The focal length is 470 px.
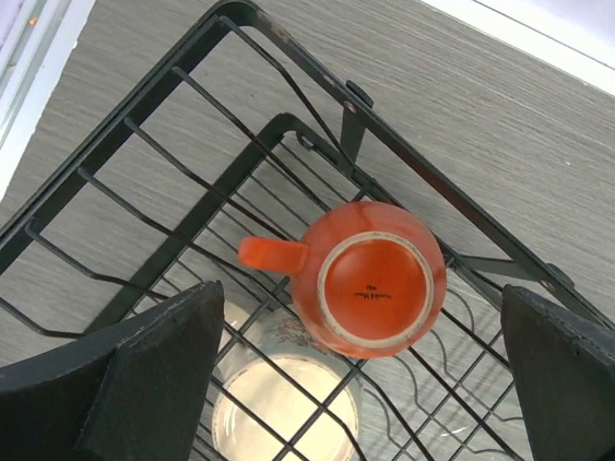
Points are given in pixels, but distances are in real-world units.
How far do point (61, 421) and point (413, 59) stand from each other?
393 mm

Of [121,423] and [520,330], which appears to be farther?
[520,330]

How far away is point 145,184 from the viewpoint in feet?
1.358

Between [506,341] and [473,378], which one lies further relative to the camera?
[473,378]

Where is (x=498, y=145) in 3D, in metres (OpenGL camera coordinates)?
(0.167, 0.074, -0.396)

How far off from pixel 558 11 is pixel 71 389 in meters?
0.434

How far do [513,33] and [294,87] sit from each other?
0.654 ft

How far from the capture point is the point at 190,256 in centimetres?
39.3

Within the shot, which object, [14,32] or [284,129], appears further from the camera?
[14,32]

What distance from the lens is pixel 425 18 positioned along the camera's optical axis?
40.3 centimetres

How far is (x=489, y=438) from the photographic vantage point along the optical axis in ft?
1.217

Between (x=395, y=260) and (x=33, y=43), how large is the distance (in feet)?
1.389

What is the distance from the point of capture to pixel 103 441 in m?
0.088

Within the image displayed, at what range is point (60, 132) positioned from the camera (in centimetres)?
42.1

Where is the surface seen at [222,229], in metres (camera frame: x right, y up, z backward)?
(-0.068, 0.000, -0.396)

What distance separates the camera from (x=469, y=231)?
0.396 meters

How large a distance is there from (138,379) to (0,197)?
402 millimetres

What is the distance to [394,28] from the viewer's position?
1.328ft

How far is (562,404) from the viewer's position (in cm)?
9.7

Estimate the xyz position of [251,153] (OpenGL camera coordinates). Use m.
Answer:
(-0.041, 0.059, -0.373)

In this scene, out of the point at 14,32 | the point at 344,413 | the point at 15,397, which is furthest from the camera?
the point at 14,32

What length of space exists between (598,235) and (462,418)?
20.0cm

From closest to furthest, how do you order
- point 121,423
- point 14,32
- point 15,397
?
point 15,397
point 121,423
point 14,32
